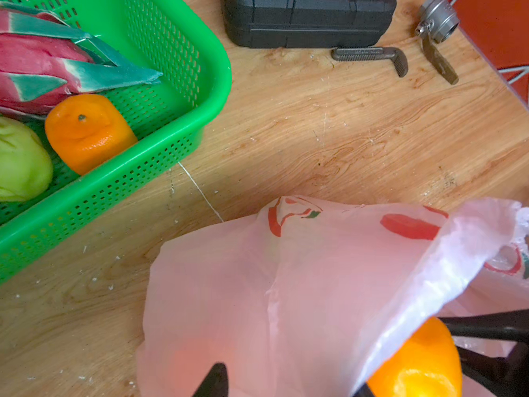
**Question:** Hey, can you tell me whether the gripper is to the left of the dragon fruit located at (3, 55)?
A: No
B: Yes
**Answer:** A: No

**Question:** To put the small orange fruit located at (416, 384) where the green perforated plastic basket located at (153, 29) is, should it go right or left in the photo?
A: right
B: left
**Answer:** B: left

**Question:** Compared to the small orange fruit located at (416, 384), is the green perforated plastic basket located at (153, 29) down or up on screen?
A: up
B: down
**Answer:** A: up

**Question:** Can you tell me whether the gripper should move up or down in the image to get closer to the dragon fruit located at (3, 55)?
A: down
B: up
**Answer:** B: up

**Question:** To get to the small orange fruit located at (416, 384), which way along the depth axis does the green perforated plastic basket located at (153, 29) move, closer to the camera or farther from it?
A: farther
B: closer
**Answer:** B: closer

